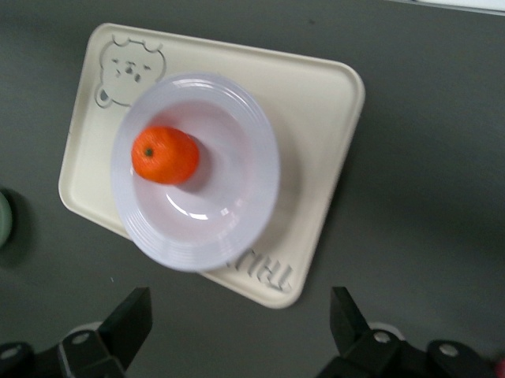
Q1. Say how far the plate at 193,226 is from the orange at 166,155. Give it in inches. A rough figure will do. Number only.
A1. 4

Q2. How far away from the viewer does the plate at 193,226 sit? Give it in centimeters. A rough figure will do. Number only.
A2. 38

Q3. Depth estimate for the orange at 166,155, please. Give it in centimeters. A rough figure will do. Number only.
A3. 32

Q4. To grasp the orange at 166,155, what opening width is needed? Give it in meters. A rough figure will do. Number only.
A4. 0.07

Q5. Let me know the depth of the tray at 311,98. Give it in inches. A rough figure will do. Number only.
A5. 13

